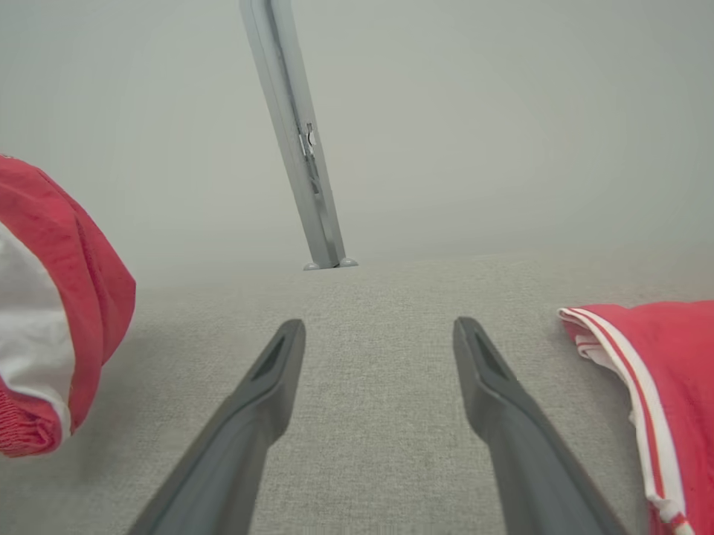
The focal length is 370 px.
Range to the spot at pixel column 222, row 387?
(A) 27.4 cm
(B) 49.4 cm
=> A
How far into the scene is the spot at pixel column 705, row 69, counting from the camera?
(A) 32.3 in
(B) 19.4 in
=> B
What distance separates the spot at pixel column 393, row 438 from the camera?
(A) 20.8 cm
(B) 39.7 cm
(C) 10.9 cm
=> A
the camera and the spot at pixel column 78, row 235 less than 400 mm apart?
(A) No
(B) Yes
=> B
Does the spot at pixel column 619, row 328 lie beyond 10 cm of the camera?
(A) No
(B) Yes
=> B
